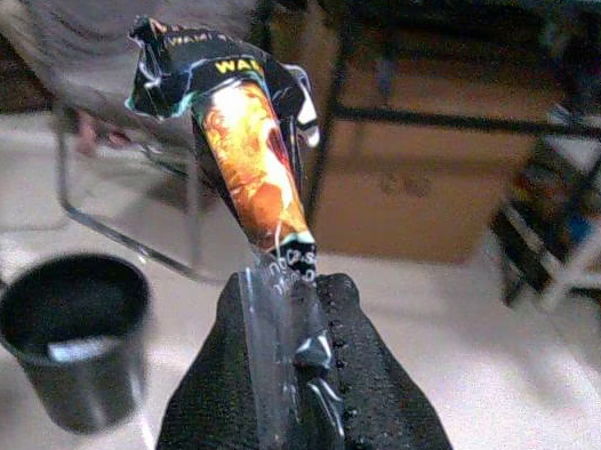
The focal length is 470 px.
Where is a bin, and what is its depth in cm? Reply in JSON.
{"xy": [82, 330], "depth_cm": 92.0}
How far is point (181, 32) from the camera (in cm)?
12.5
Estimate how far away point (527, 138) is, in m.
1.00
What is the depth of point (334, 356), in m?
0.07
